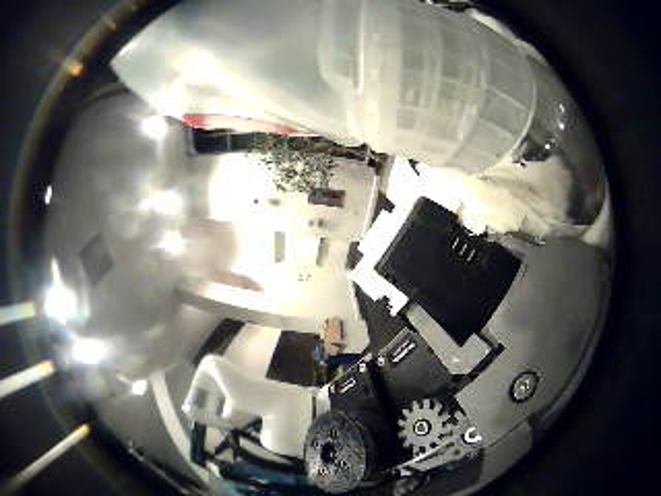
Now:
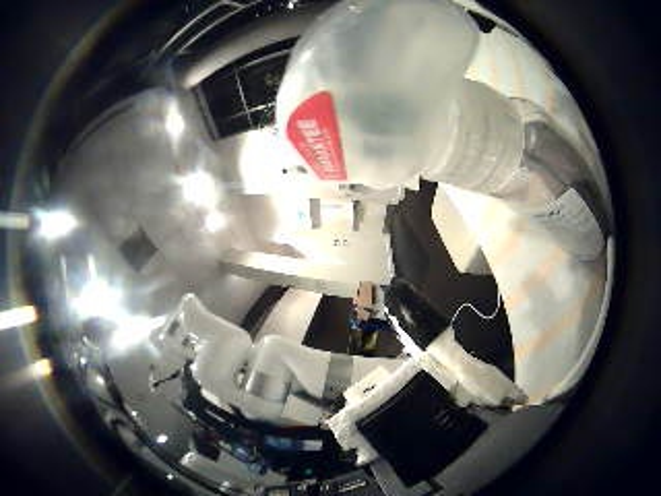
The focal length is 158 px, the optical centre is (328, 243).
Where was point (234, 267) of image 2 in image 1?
[191, 297]
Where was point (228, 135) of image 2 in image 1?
[204, 154]
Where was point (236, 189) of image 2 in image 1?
[202, 212]
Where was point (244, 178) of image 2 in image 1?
[211, 203]
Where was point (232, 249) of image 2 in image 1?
[190, 277]
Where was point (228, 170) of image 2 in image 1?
[197, 191]
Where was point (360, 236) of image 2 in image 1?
[324, 272]
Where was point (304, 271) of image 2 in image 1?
[266, 305]
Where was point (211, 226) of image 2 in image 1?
[172, 250]
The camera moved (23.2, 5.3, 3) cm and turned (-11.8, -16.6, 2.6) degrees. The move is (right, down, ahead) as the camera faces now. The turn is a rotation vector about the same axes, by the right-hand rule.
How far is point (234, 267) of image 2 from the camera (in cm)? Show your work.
Same point in image 1: (191, 297)
Lens distortion: too large to triangulate
Depth ≈ 296.5 cm
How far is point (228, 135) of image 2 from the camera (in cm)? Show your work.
Same point in image 1: (204, 154)
Lens distortion: too large to triangulate
Depth ≈ 246.5 cm
